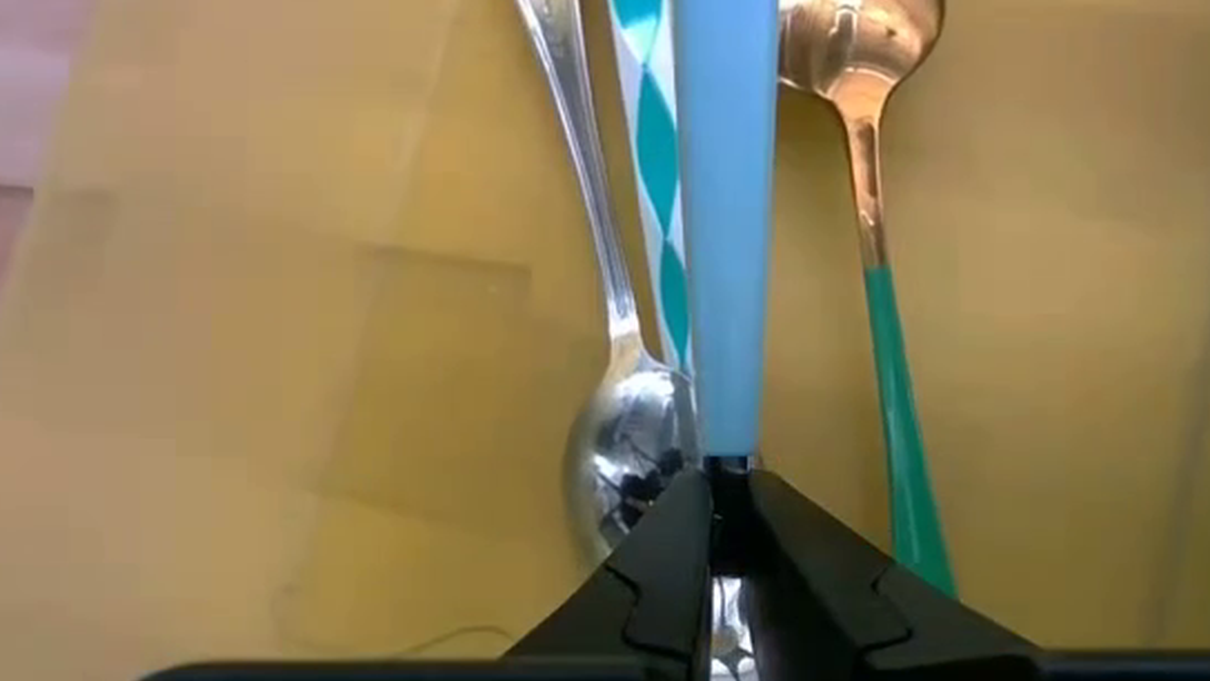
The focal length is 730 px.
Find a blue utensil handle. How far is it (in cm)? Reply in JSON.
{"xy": [715, 85], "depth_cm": 9.1}
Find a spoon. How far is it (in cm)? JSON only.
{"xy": [859, 36], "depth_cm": 13.7}
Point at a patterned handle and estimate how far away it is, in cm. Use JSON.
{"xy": [641, 119], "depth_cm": 15.0}
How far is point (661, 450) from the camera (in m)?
0.138
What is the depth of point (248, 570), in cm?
15.8
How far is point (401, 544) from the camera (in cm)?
15.4
